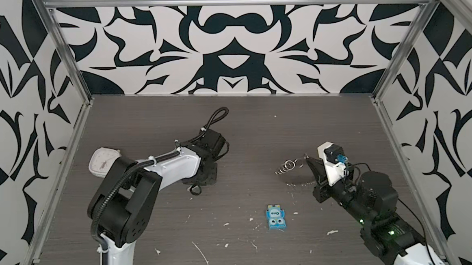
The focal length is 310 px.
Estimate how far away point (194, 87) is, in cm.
124.6
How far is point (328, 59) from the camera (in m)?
1.152
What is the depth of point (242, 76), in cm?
119.8
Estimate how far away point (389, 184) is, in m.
0.575
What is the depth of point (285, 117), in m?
1.189
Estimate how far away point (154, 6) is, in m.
0.986
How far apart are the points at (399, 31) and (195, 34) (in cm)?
69.7
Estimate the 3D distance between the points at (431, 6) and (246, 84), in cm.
65.2
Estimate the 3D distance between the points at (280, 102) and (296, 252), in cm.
60.9
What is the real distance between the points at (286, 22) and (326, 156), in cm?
55.9
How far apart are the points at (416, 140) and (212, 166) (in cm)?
70.3
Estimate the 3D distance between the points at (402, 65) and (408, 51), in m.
0.065
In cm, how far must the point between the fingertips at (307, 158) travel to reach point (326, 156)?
11.7
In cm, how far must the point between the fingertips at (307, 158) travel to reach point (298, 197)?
22.5
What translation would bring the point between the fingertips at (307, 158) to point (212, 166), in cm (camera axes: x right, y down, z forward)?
-24.2, 3.7, 13.5
